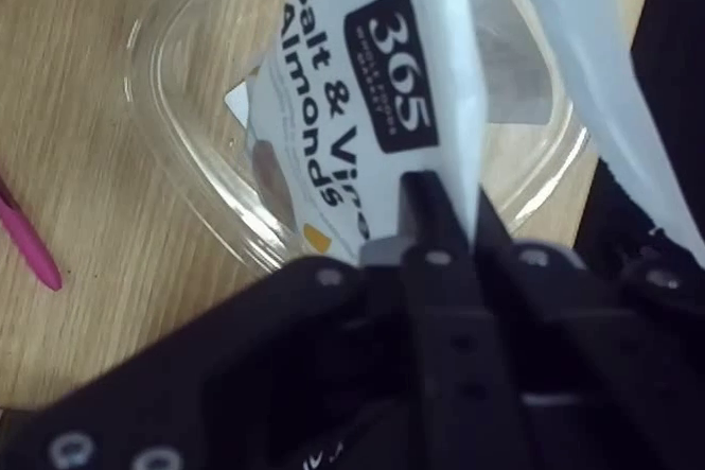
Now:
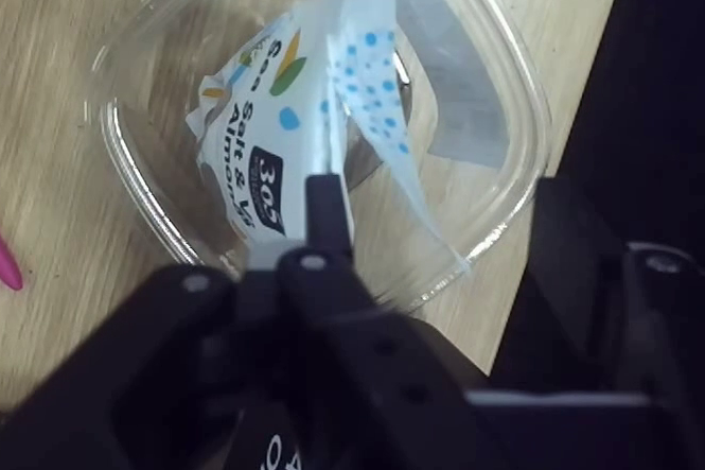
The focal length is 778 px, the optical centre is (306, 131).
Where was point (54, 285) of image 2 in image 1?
[93, 285]
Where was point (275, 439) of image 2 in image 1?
hidden
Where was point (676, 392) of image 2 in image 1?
on the gripper
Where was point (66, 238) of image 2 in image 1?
[103, 237]
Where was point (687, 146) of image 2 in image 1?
out of view
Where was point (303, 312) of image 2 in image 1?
on the gripper
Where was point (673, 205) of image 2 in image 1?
out of view
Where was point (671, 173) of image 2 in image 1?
out of view
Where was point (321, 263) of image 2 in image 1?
on the gripper
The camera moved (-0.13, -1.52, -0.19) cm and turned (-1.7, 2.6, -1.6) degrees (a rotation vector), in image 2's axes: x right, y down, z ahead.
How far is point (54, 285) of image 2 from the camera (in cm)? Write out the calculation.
In image 1: (93, 285)
Lens distortion: small
Corrected for the turn = (93, 285) rotated by (1.7, -2.6, 1.6) degrees = (52, 257)
Shift in y = 257 − 285 = -28 px
Pixels from centre = 257 − 131 = 126 px
Depth = (focal length × move down − pixels from centre × move ahead) / shift = (778 × (-1.52) − 126 × (-0.19)) / (-28) = (-1182.56 − (-23.94)) / (-28) = -1158.62 / (-28) = 41.4 cm
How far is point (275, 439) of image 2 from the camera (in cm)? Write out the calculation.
In image 1: hidden, so can't triangulate
Estimated depth ≈ 37.2 cm
